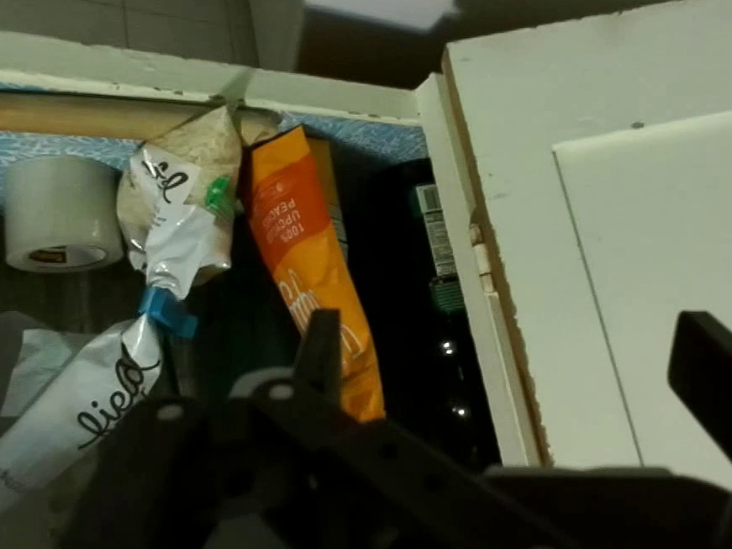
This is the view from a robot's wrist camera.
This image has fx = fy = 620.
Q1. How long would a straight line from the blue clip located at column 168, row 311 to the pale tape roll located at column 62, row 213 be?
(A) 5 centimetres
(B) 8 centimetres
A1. (B) 8 centimetres

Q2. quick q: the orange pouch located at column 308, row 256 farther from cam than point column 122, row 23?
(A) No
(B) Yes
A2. (A) No

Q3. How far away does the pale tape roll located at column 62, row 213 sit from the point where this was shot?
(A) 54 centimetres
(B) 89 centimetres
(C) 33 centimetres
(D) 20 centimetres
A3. (C) 33 centimetres

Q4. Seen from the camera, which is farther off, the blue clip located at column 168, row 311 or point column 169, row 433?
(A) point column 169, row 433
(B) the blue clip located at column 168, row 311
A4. (B) the blue clip located at column 168, row 311

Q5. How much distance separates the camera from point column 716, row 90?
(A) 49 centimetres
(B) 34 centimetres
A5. (B) 34 centimetres

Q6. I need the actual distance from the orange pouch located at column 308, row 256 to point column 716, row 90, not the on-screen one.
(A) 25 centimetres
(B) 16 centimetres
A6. (A) 25 centimetres

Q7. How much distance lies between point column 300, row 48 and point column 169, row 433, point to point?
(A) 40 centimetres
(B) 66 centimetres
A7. (A) 40 centimetres

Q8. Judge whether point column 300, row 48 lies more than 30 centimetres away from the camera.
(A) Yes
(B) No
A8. (A) Yes

